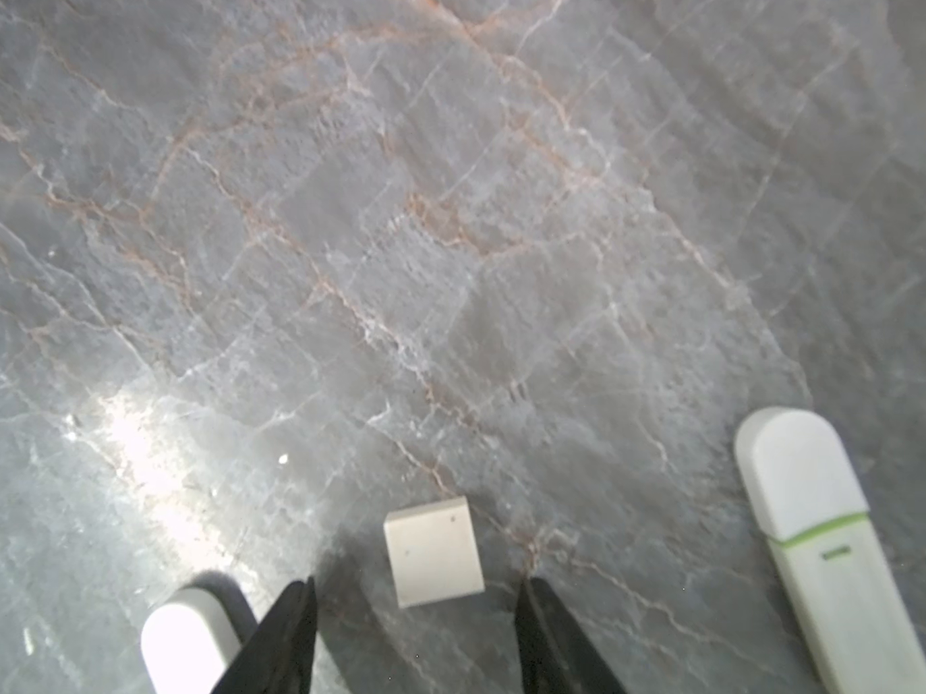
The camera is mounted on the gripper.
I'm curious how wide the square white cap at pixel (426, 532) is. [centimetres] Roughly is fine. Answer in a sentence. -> Side to side, the width of the square white cap at pixel (426, 532) is about 2cm.
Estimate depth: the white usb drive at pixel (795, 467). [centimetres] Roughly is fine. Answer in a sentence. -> The camera sees the white usb drive at pixel (795, 467) at a depth of 9cm.
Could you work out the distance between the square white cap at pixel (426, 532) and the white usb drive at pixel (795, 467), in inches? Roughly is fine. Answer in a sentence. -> The Euclidean distance from the square white cap at pixel (426, 532) to the white usb drive at pixel (795, 467) measures 3in.
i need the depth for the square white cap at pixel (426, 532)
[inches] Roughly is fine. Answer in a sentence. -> In camera coordinates, the square white cap at pixel (426, 532) has a depth of 4in.
